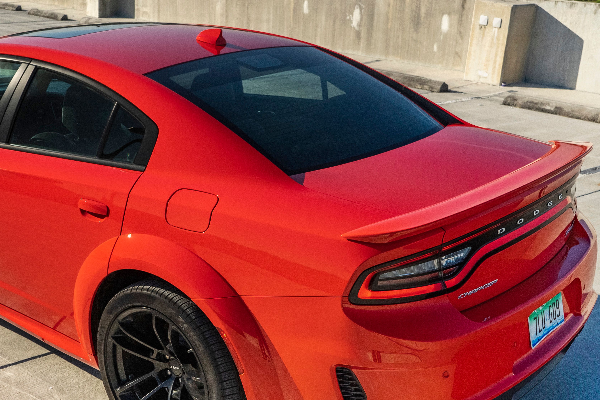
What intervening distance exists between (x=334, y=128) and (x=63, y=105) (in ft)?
3.71

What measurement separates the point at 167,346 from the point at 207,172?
66 cm

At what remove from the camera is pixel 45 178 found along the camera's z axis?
3.18 meters

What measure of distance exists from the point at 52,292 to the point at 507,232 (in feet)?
6.03

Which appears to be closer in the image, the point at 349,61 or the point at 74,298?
the point at 74,298

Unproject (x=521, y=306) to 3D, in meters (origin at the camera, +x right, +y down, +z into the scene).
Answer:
(0.75, 0.36, 2.82)

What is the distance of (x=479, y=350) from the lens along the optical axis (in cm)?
265

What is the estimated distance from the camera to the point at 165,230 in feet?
9.22

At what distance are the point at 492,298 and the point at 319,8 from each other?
11.9 meters

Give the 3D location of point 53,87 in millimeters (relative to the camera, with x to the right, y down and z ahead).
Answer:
(-1057, -485, 3344)

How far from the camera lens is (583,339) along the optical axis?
418 centimetres

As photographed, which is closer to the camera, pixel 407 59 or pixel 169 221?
pixel 169 221

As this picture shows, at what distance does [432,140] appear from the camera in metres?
3.38

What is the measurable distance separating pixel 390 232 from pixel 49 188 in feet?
4.90

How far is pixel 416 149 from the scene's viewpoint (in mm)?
3219

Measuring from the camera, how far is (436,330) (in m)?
2.52

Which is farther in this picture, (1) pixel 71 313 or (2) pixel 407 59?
(2) pixel 407 59

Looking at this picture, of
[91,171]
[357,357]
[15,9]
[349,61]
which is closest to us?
[357,357]

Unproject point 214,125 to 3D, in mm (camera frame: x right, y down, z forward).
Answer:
(-315, -275, 2912)

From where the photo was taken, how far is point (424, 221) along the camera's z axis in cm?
249

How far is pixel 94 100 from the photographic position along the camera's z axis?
3.19 meters

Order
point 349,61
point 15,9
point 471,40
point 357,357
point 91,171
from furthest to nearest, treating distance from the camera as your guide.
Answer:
point 15,9 > point 471,40 > point 349,61 > point 91,171 > point 357,357

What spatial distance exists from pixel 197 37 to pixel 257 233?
4.45 feet
